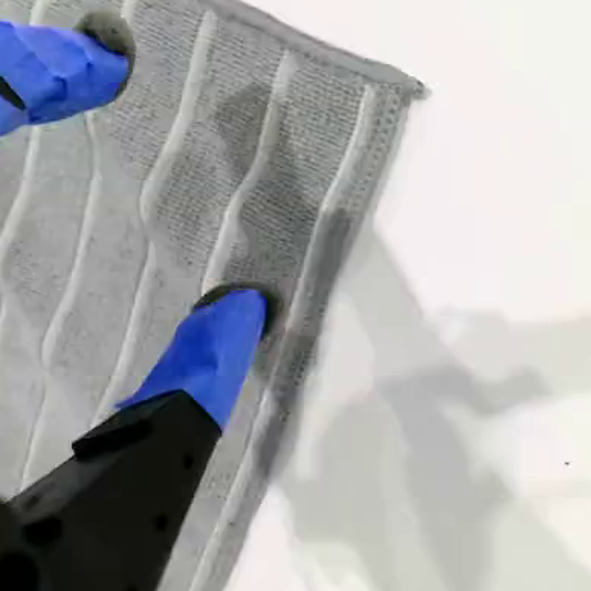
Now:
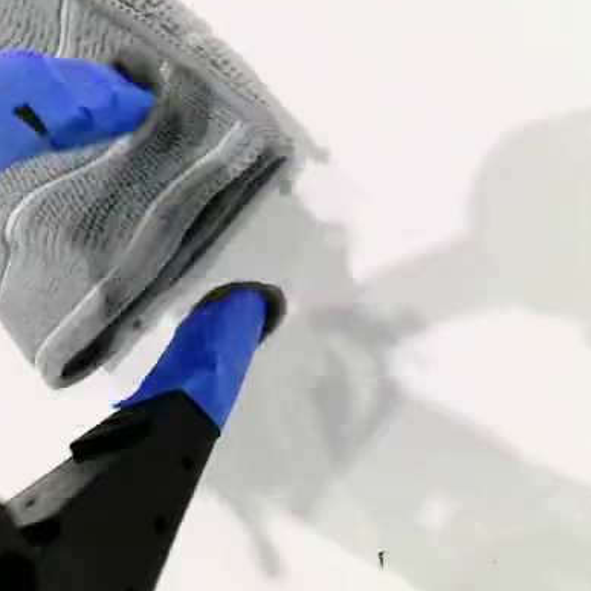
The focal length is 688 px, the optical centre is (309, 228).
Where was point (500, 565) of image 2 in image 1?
out of view
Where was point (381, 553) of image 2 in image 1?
out of view
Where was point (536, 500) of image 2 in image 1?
out of view
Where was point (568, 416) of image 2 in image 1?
out of view
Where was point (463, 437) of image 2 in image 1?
out of view
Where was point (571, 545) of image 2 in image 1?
out of view
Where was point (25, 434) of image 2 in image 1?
out of view
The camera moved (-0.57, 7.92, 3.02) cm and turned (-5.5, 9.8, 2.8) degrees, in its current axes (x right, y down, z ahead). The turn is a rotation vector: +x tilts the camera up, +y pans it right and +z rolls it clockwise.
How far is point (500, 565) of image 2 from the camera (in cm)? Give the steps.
Same point in image 1: out of view, so can't triangulate
Depth by eye ≈ 18.7 cm
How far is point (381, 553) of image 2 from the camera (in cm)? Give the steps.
Same point in image 1: out of view, so can't triangulate
Depth by eye ≈ 19.8 cm
